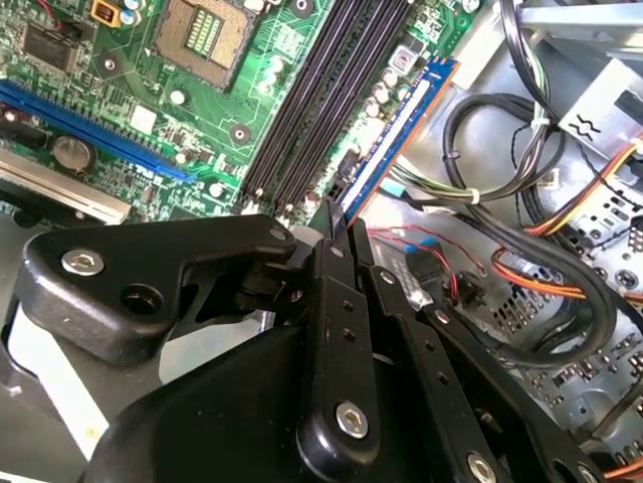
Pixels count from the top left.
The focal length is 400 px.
Could you work out the distance between the spot at pixel (106, 53) and the ram at (394, 133), in cm? Roughly is fine. -> roughly 16 cm
In this picture, how far from the camera is the ram at (394, 133), in cm? Roughly is fine. -> roughly 15 cm
Tell me whether the spot at pixel (584, 305) is closer to the camera than the spot at pixel (347, 423). Answer yes or no. -> no
